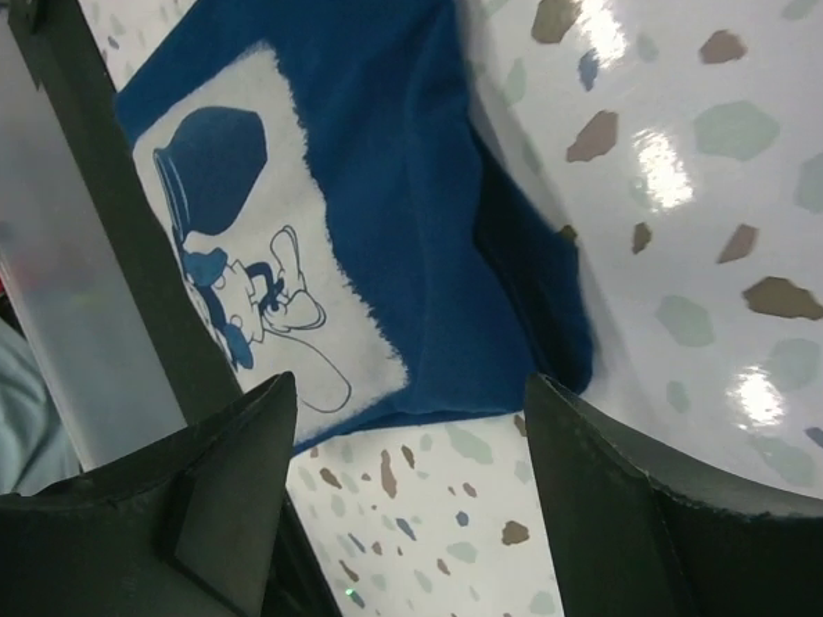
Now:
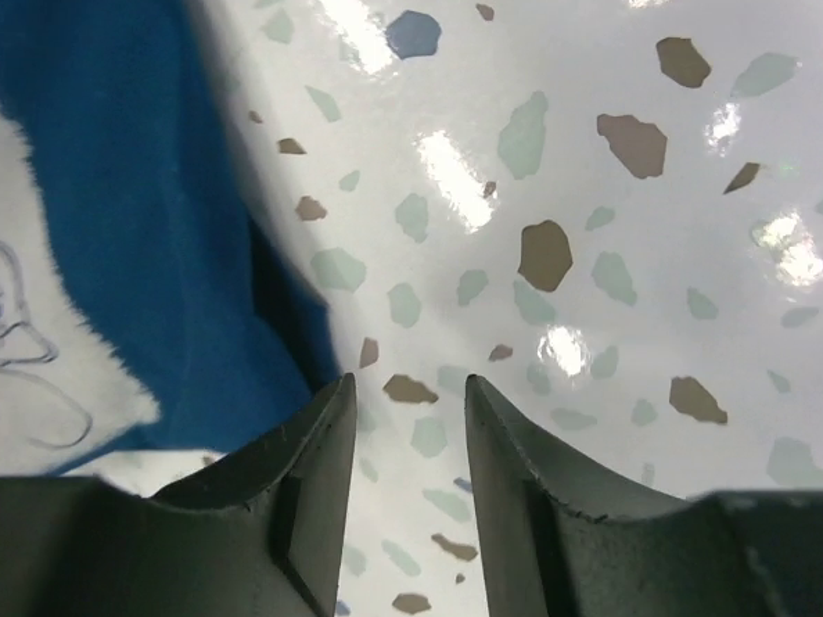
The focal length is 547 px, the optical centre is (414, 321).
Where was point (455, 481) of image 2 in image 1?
[806, 431]
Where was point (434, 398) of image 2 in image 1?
[821, 314]
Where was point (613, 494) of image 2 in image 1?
on the gripper
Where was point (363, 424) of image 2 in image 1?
[695, 337]
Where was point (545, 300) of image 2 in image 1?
out of view
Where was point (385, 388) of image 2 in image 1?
[746, 294]
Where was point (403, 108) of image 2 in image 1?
out of view
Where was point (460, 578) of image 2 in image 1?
hidden
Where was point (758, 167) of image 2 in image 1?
out of view
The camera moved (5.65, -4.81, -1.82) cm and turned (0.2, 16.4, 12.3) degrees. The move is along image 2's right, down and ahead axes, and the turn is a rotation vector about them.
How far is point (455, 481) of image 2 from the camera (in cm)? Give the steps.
Same point in image 1: (806, 431)
Lens distortion: small
Corrected for the turn = (806, 431) rotated by (-0.2, -16.4, -12.3) degrees = (618, 359)
Shift in x = 618 - 455 = 163 px
Pixels from centre = 618 - 414 = 204 px
Depth = (focal length * move right - pixels from centre * move ahead) / shift = (547 * 5.65 - 204 * (-1.82)) / 163 = (3090.55 - (-371.28)) / 163 = 3461.83 / 163 = 21.2 cm
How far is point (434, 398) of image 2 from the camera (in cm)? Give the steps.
Same point in image 1: (821, 314)
Lens distortion: small
Corrected for the turn = (821, 314) rotated by (-0.2, -16.4, -12.3) degrees = (608, 258)
Shift in x = 608 - 434 = 174 px
Pixels from centre = 608 - 414 = 194 px
Depth = (focal length * move right - pixels from centre * move ahead) / shift = (547 * 5.65 - 194 * (-1.82)) / 174 = (3090.55 - (-353.08)) / 174 = 3443.63 / 174 = 19.8 cm
